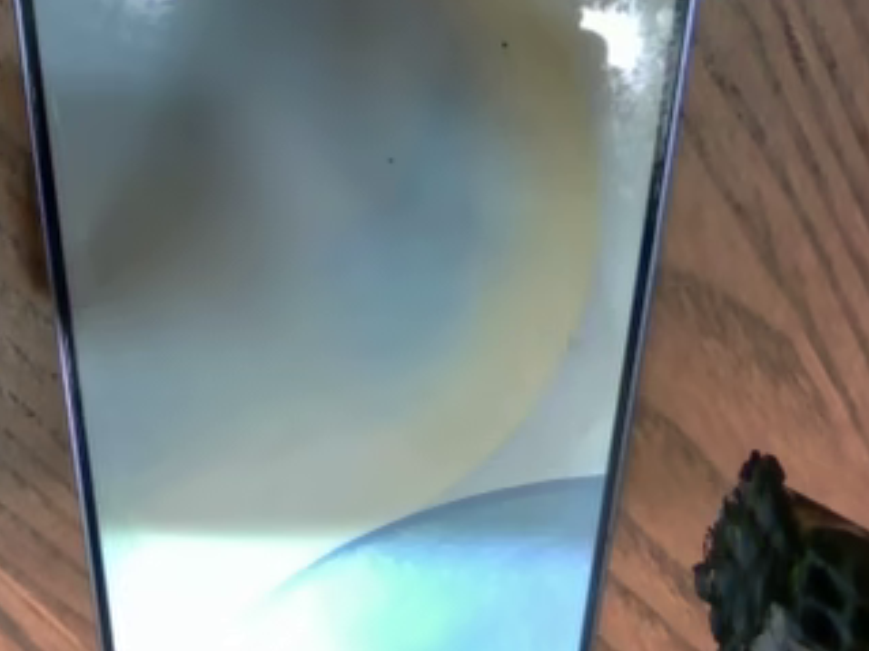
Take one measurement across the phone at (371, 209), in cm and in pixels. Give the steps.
Actual span ≈ 8.1 cm
Edge pixels: (42, 209), (660, 209)
Apparent span = 660 − 42 = 618 px
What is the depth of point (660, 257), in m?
0.123
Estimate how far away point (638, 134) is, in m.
0.113
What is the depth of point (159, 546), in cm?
12.9
